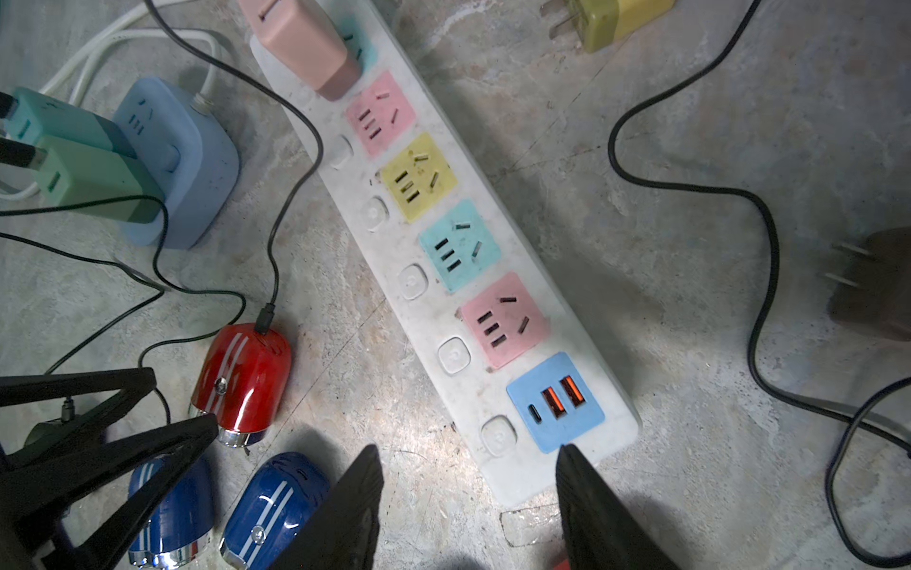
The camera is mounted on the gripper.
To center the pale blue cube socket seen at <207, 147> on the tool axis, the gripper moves 0.177m to the left and 0.067m up.
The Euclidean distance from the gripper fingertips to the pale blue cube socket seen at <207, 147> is 0.254m.
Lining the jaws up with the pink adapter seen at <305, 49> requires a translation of 0.078m to the left and 0.112m up.
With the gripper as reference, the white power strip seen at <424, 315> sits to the left.
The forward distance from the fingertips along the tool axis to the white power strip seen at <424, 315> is 0.081m.
